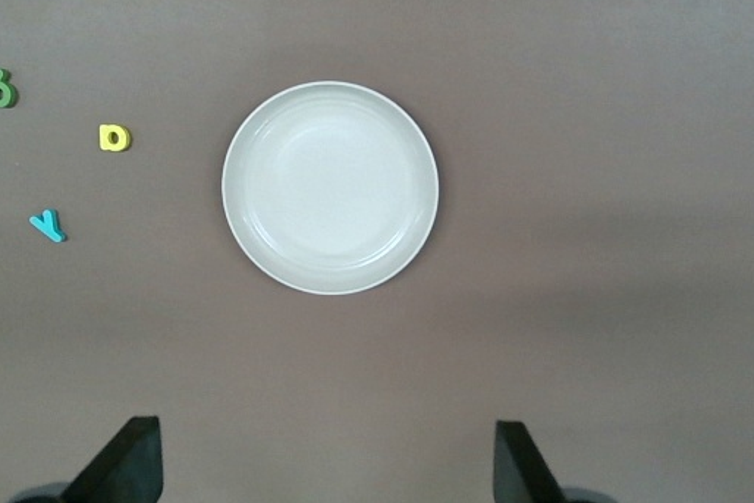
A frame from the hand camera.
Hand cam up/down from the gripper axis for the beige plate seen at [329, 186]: up
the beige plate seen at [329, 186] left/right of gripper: left
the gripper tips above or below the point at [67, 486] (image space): above
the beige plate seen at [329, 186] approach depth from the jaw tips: 385 millimeters
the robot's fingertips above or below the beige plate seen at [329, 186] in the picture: below
